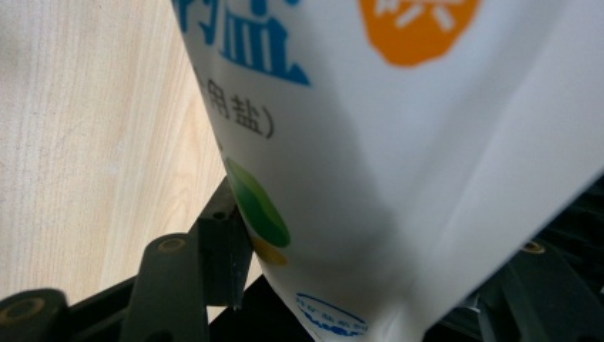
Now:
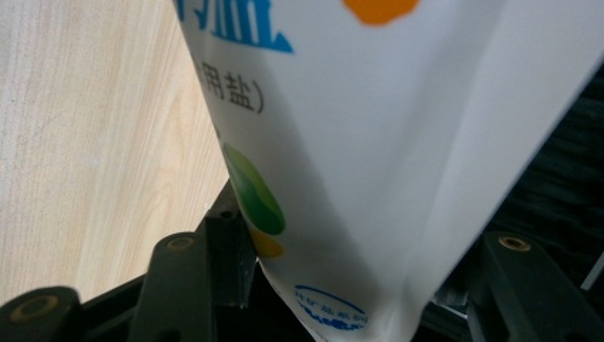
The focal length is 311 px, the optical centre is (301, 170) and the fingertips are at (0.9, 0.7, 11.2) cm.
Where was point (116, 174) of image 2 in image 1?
[134, 181]
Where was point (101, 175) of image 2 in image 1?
[121, 183]
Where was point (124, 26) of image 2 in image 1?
[139, 34]
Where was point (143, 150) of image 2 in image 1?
[160, 156]
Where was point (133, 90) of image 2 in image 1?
[149, 97]
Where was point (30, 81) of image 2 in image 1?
[51, 93]
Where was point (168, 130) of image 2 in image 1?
[184, 135]
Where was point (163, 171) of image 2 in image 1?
[180, 177]
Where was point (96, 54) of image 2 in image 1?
[112, 63]
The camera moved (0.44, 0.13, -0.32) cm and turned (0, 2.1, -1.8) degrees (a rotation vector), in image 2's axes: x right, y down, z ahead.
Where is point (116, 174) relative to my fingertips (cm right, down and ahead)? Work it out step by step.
Same point in image 1: (134, 181)
Lens distortion: small
Corrected for the turn = (134, 181) rotated by (0, -2.1, 1.8) degrees = (119, 176)
Disparity in x = 119 - 116 = 3 px, too small to triangulate
Estimated depth ≈ 20.3 cm
Right of the camera = (x - centre x) * depth / focal length = (116 - 301) * 20.3 / 311 = -12.1 cm
Down from the camera = (y - centre y) * depth / focal length = (174 - 170) * 20.3 / 311 = 0.3 cm
From the fingertips = (right, down, depth) - fingertips = (-12.1, 0.3, 20.3) - (0.9, 0.7, 11.2) = (-13.0, -0.4, 9.1) cm
If I closed now, would that point be between the fingertips? no
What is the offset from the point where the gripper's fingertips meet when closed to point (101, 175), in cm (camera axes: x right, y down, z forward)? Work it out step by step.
Same point in image 1: (121, 183)
Lens distortion: small
Corrected for the turn = (121, 183) rotated by (0, -2.1, 1.8) degrees = (105, 177)
Disparity in x = 105 - 101 = 4 px, too small to triangulate
Estimated depth ≈ 19.3 cm
Right of the camera = (x - centre x) * depth / focal length = (101 - 301) * 19.3 / 311 = -12.4 cm
Down from the camera = (y - centre y) * depth / focal length = (175 - 170) * 19.3 / 311 = 0.3 cm
From the fingertips = (right, down, depth) - fingertips = (-12.4, 0.3, 19.3) - (0.9, 0.7, 11.2) = (-13.3, -0.4, 8.1) cm
If I closed now, would that point be between the fingertips? no
